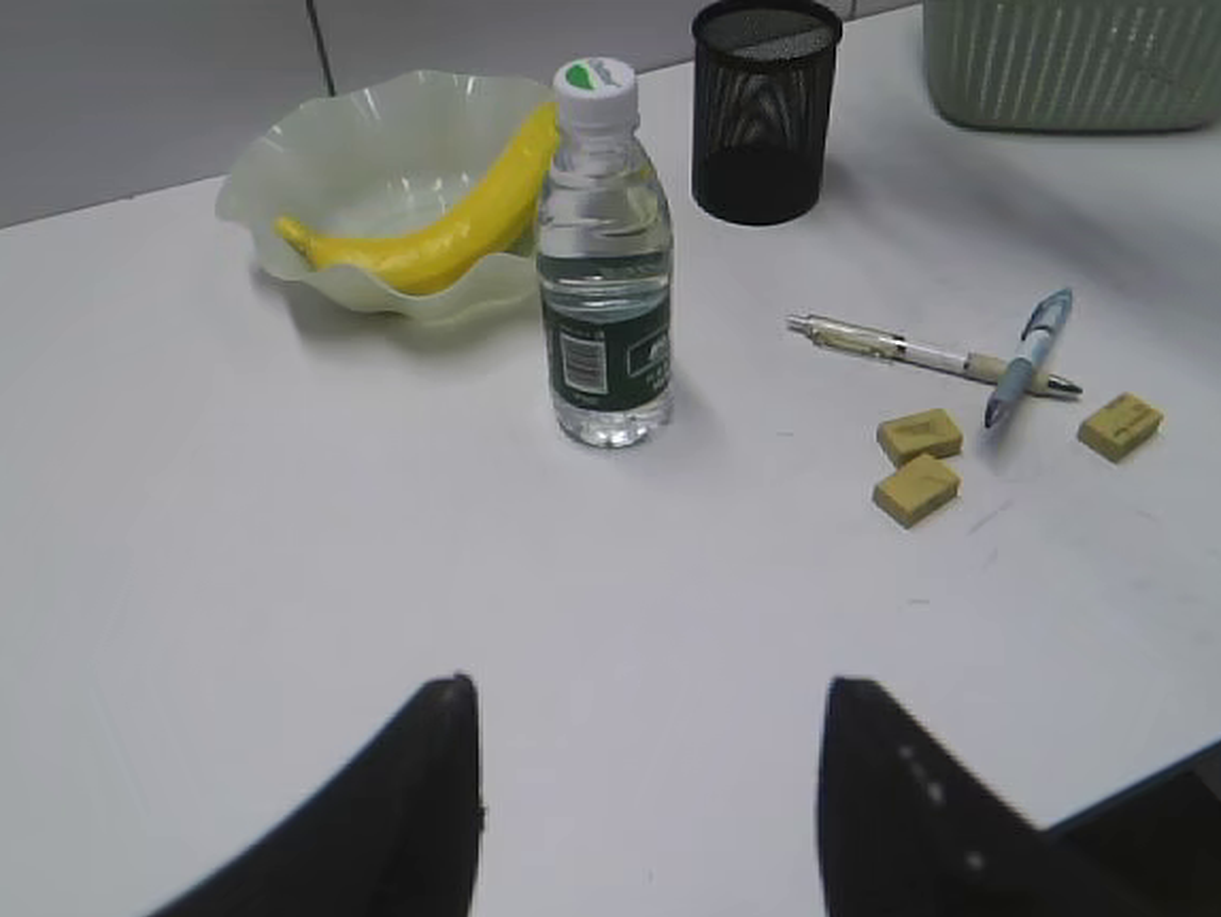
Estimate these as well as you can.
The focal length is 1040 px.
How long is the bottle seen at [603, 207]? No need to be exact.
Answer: About 17 cm.
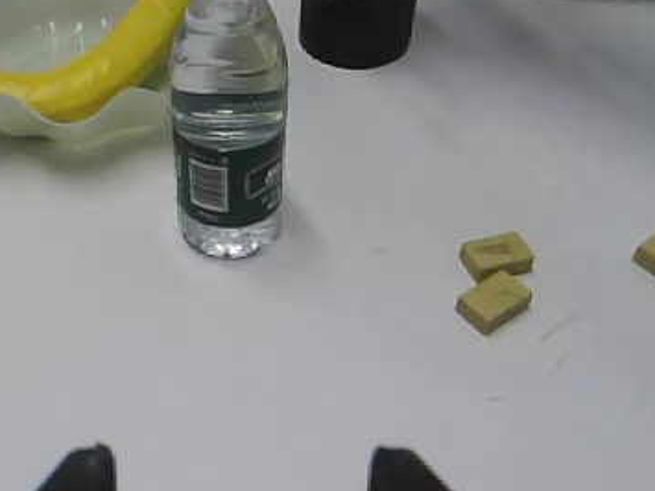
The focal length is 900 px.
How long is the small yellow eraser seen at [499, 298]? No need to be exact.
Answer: About 3 cm.
